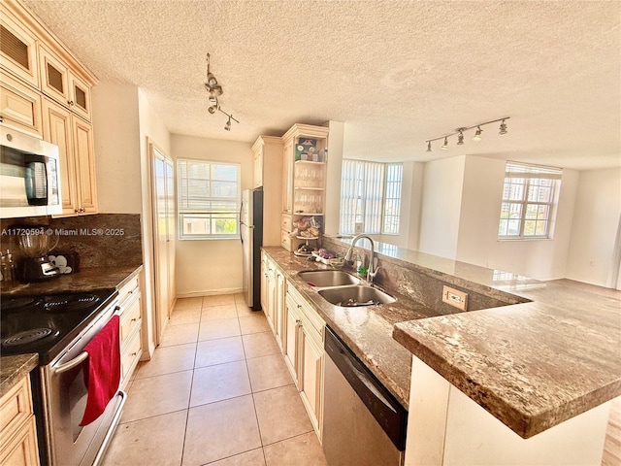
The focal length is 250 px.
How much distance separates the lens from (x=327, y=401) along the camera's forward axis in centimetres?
136

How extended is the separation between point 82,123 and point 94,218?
76cm

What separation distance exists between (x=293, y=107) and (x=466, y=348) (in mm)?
2450

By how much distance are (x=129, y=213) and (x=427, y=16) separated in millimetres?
2515

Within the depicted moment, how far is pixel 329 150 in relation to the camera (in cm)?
291

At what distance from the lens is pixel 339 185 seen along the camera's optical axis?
3008mm

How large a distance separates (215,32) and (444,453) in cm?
201

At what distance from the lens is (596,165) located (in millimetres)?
5145

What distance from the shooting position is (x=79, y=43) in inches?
61.9

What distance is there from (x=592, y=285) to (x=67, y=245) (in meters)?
8.87

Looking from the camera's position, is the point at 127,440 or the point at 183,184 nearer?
the point at 127,440

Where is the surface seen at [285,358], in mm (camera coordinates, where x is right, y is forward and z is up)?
(-225, 2322, -1145)

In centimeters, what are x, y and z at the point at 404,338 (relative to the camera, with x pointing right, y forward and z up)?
(25, 68, -28)

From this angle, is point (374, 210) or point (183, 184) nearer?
point (183, 184)

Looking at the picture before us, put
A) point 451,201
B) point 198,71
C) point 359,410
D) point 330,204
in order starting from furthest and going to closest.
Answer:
point 451,201, point 330,204, point 198,71, point 359,410

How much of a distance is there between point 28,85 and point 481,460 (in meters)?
2.47

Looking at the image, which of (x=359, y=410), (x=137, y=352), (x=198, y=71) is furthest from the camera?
(x=137, y=352)

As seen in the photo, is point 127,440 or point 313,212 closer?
point 127,440

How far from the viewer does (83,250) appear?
7.12 feet

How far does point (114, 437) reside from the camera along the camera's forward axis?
63.5 inches

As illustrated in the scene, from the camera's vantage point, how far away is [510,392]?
0.46 metres

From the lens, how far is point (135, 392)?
1990 mm

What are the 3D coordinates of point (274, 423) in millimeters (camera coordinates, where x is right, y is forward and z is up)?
(-250, 1749, -1309)
